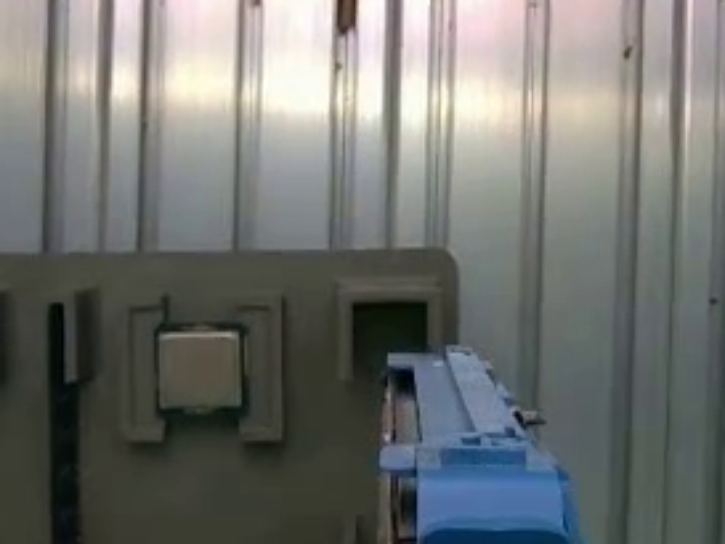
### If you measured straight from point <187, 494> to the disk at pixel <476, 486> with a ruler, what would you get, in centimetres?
Around 32.9 centimetres

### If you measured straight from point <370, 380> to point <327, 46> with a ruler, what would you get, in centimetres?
Around 14.0 centimetres

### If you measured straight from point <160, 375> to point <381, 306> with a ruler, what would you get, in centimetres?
Around 9.2 centimetres

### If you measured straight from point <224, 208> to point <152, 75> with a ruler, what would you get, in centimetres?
Around 6.4 centimetres

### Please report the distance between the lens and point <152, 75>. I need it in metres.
Around 0.443 metres

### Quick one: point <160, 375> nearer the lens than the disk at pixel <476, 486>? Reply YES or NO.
NO

